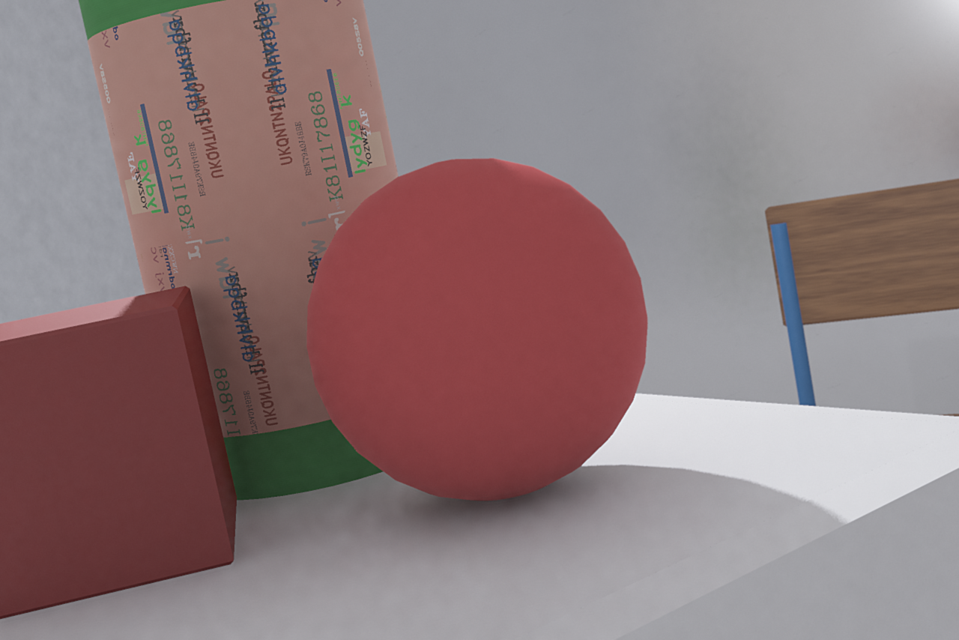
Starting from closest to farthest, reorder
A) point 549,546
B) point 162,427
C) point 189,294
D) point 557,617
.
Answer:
1. point 557,617
2. point 549,546
3. point 162,427
4. point 189,294

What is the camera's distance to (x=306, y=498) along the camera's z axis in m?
0.28

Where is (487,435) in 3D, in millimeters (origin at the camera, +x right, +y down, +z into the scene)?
(1, 20, 226)

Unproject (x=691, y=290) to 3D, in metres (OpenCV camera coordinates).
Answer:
(0.633, -0.088, 3.856)

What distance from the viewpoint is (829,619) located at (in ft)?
0.65

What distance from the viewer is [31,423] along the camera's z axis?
0.773 feet

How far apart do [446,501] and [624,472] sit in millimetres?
36

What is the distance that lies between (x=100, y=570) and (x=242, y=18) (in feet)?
0.39

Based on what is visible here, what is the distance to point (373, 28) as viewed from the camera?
415.5 cm

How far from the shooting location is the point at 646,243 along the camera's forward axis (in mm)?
3889

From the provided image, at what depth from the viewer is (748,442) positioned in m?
0.26

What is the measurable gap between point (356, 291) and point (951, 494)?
108mm

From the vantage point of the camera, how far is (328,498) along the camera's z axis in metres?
0.28

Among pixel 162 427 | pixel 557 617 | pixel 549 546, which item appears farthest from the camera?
pixel 162 427

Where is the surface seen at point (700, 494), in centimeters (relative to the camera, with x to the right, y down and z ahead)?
(4.0, 3.1, 23.2)

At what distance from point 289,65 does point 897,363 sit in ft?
11.69

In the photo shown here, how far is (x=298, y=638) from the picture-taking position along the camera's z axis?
19.9 centimetres

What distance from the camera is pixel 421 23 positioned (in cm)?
407.4

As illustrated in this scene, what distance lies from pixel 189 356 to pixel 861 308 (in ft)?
6.75

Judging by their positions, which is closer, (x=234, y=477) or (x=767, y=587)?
(x=767, y=587)

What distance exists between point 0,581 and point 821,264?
6.804 feet

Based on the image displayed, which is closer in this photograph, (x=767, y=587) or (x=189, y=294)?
(x=767, y=587)
